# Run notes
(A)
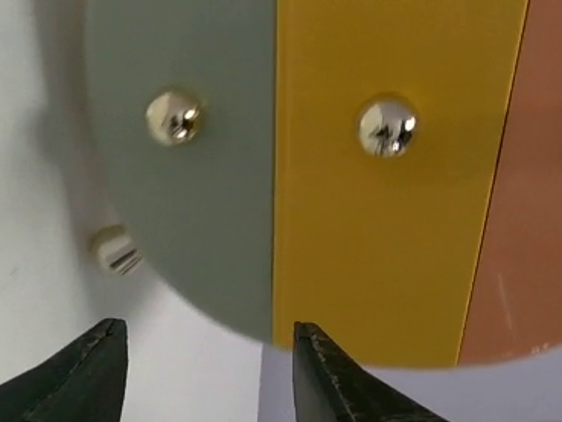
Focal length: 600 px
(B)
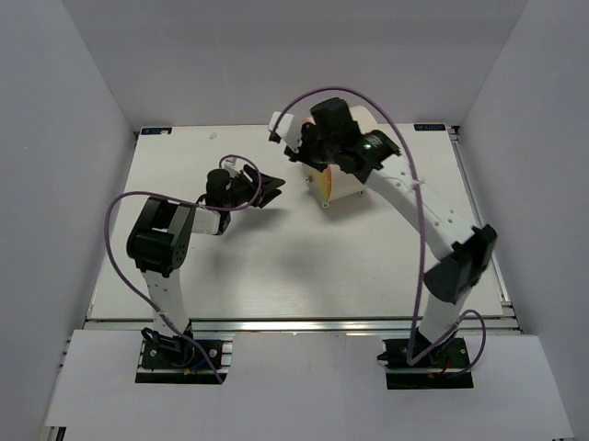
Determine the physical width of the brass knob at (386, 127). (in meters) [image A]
0.017
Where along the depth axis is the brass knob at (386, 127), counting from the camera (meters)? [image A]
0.194
